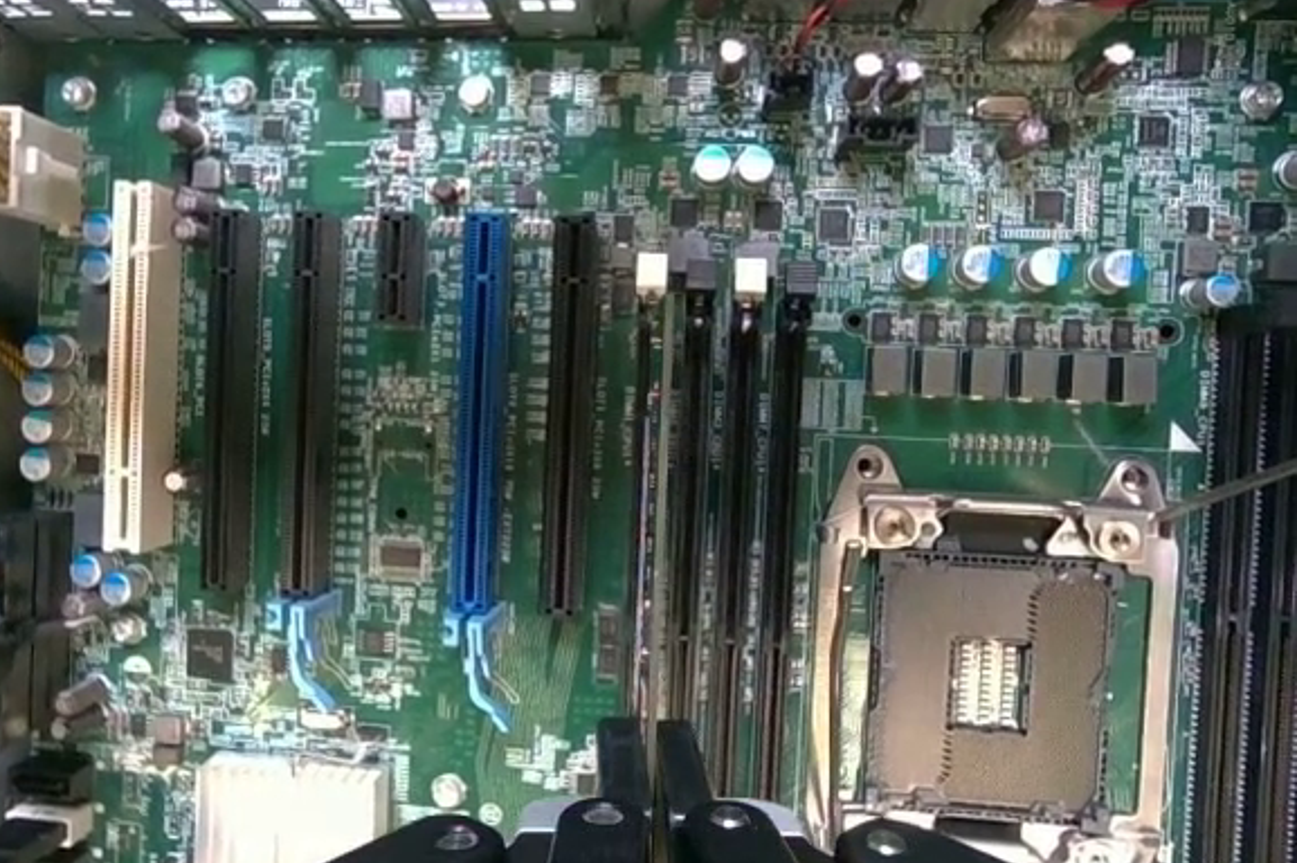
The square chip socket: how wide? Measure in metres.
0.05m

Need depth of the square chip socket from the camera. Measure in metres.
0.20m

